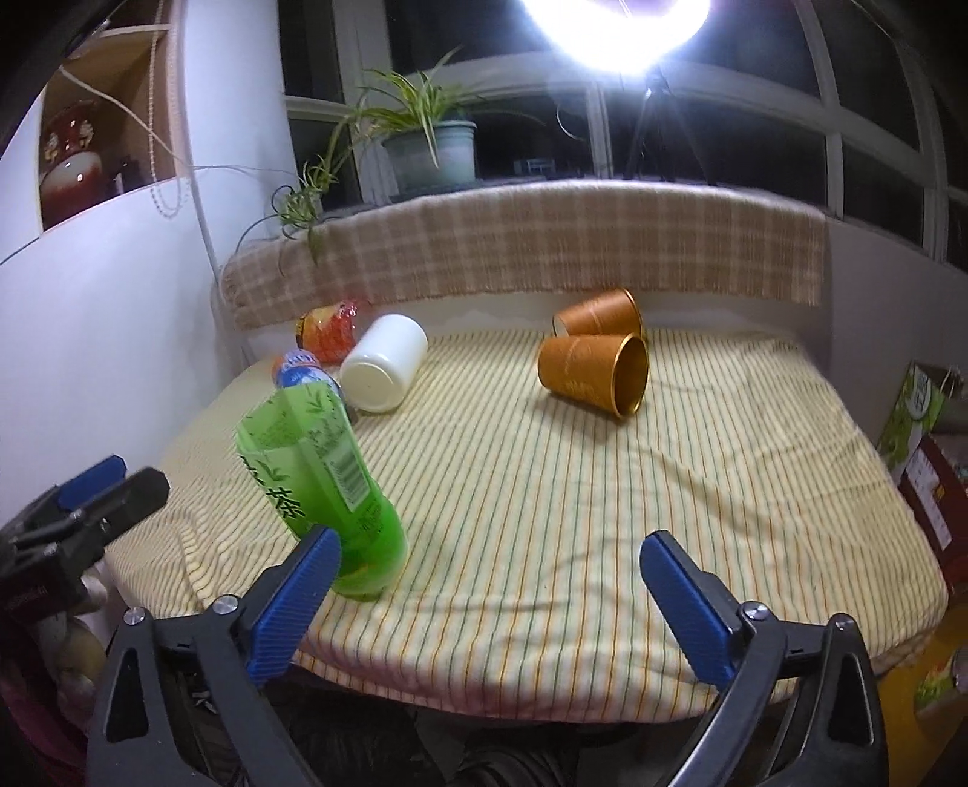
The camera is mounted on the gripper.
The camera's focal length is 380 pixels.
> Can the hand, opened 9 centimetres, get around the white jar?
Yes.
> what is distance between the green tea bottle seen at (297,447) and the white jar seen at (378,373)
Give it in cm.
Roughly 20 centimetres.
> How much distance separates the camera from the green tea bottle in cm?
Roughly 15 centimetres.
